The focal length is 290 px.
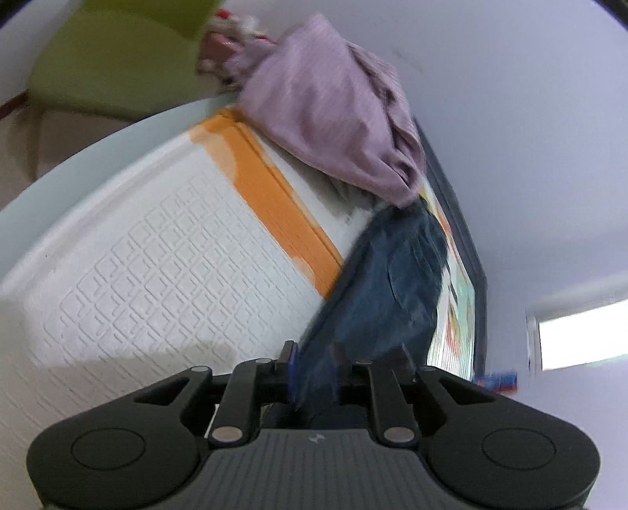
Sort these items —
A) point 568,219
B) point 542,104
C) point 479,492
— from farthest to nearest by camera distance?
1. point 568,219
2. point 542,104
3. point 479,492

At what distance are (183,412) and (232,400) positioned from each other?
1.4 cm

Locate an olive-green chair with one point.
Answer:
(102, 66)

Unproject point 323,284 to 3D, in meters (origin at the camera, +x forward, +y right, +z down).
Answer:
(0.304, 0.007, 0.006)

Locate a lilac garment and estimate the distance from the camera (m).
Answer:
(334, 105), 0.272 m

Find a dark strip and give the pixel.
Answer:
[459, 219]

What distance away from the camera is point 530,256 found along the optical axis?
173.5cm

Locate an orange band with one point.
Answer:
(274, 195)

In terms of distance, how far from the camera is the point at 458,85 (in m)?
1.225

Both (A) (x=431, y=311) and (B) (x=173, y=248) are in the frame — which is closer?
(B) (x=173, y=248)

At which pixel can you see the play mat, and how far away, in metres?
[165,243], 0.184 metres

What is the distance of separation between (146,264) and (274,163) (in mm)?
169

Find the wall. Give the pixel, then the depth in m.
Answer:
(529,117), 1.153 m

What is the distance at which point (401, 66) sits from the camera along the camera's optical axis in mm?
1274

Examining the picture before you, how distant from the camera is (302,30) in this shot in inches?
10.27

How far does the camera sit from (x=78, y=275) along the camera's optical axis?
134 mm

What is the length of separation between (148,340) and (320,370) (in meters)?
0.143

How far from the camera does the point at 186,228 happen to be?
7.81 inches

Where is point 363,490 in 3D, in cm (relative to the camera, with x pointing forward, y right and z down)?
(4.2, 0.8, 3.7)

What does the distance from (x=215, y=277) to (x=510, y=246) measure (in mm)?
2129

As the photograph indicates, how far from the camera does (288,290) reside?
0.867 ft

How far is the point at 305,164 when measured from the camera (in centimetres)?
32.2

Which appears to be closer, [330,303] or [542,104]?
[330,303]
